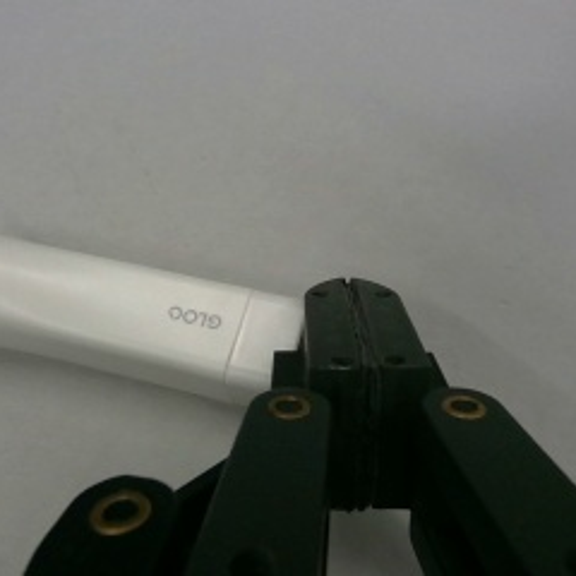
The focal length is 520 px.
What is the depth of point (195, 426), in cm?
11.0
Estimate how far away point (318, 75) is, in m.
0.157
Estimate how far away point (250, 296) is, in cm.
8.8
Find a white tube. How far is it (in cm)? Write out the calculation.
Location: (176, 330)
Opposite edges: (68, 358), (90, 258)
Span in pixels = √((90 - 68)² + (358 - 258)²) = 102 px
Physical span ≈ 2.1 cm
Distance from the camera = focal length × physical span / span in pixels = 520 × 2.1 / 102 = 10.7 cm
